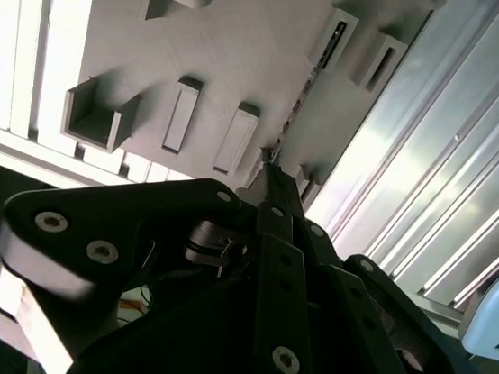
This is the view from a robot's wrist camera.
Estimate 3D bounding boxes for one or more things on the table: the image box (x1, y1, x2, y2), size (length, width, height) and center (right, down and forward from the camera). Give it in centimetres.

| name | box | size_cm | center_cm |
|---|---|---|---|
| gray rectangular block | [351, 32, 407, 93] | [3.3, 1.9, 2.8] | [8.4, -8.4, 24.5] |
| gray slotted holder | [62, 78, 141, 153] | [4.2, 3.6, 3.6] | [-10.6, -5.3, 26.1] |

